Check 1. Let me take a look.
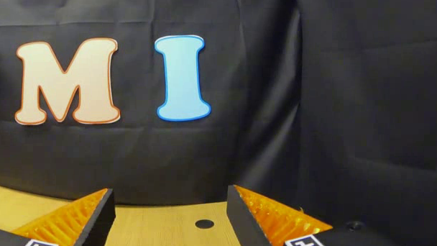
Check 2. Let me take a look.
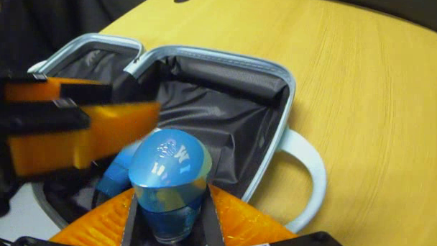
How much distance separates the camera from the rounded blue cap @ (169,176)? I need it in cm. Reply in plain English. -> Roughly 10.1 cm from the viewpoint.
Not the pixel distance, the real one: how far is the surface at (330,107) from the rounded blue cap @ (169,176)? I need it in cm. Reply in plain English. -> About 31.5 cm apart.
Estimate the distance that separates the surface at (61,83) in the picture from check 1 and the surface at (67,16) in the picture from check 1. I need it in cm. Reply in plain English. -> Around 27.2 cm.
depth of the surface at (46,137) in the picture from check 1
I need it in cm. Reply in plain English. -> Close to 60.0 cm.
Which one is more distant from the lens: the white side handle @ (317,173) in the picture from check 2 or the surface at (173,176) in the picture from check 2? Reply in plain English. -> My answer is the white side handle @ (317,173) in the picture from check 2.
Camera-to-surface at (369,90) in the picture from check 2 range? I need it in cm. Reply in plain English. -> The surface at (369,90) in the picture from check 2 sits about 34.2 cm away.
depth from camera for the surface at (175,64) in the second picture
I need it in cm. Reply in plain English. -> It's 36.1 cm away.
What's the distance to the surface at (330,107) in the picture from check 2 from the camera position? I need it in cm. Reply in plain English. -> The surface at (330,107) in the picture from check 2 sits about 33.8 cm away.
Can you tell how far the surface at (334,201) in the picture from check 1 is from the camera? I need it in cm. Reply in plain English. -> 75.5 cm, roughly.
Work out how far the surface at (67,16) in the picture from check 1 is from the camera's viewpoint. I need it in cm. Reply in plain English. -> Estimated at 57.3 cm.
